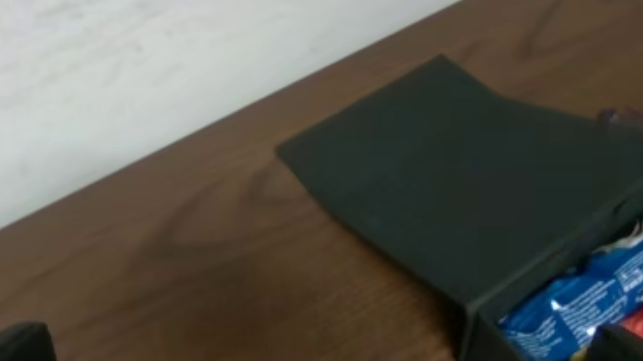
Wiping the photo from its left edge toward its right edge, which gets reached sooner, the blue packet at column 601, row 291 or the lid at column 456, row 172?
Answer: The lid.
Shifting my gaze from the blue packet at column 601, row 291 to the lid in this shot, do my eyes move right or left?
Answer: Left.
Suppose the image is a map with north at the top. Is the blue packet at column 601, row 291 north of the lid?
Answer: No.
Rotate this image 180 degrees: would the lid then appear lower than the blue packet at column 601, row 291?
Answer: Yes.
